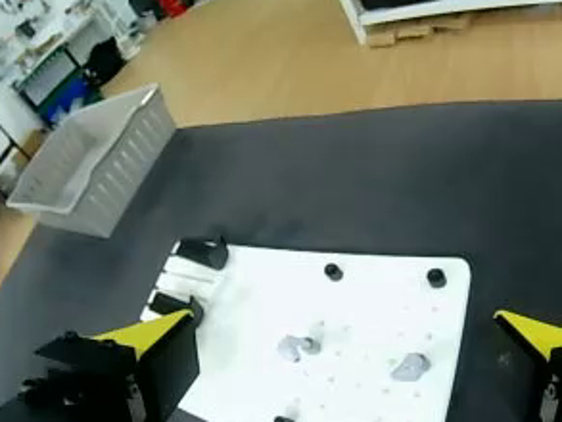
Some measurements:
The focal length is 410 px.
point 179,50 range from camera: 346.0cm
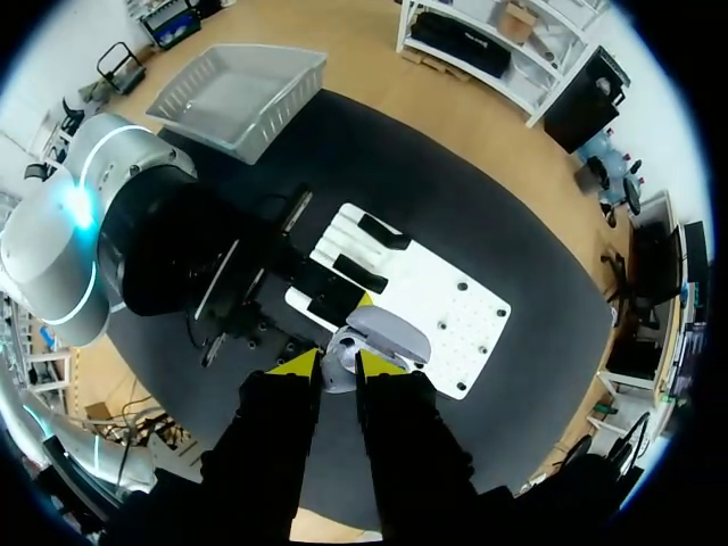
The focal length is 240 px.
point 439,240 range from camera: 32.4cm
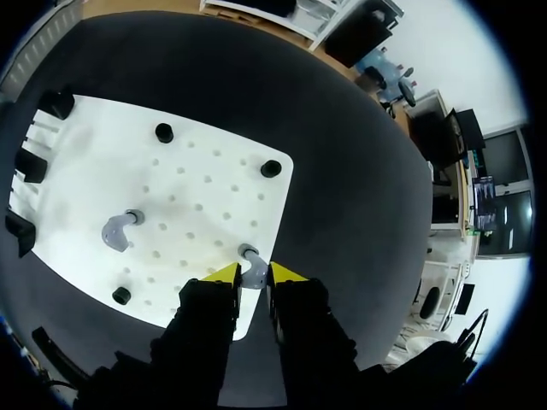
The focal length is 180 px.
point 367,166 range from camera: 18.5cm
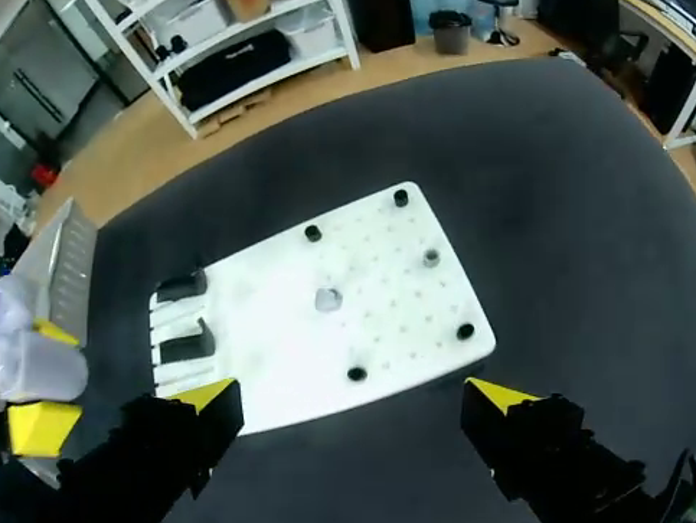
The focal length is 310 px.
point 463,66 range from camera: 34.0cm
